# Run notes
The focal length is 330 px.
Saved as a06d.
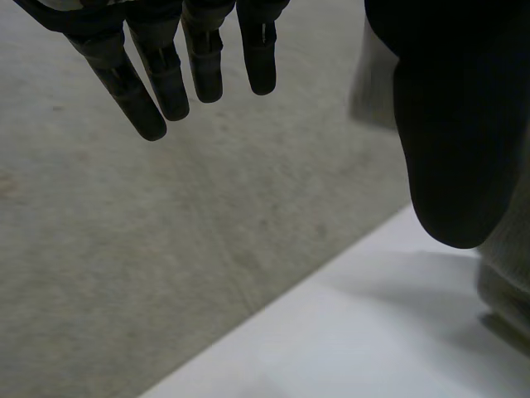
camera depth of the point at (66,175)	51.9 cm
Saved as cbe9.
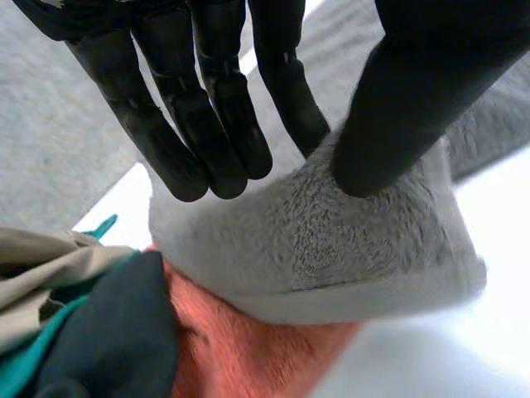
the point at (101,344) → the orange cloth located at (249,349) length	7.1 cm
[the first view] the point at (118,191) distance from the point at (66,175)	7.9 cm
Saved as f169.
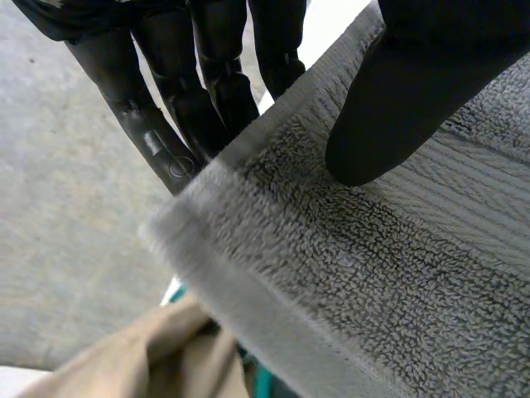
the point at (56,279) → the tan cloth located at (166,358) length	41.0 cm
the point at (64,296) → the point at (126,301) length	9.4 cm
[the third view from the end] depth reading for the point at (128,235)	55.9 cm
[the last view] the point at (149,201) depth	54.4 cm
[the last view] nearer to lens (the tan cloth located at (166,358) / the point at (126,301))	the tan cloth located at (166,358)
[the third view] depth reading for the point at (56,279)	50.8 cm
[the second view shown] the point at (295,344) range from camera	14.3 cm
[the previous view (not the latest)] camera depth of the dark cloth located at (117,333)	15.4 cm
